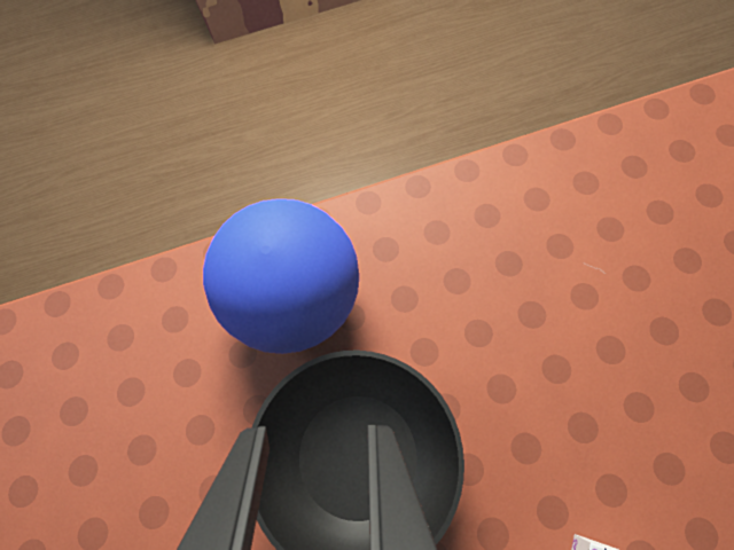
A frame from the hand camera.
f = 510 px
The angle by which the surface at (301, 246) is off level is 23°.
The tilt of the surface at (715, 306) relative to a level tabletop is 0°.
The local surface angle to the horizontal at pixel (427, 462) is 38°.
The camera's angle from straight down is 18°.
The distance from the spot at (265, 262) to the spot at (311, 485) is 10.7 centimetres.
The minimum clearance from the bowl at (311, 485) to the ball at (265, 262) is 0.6 centimetres.
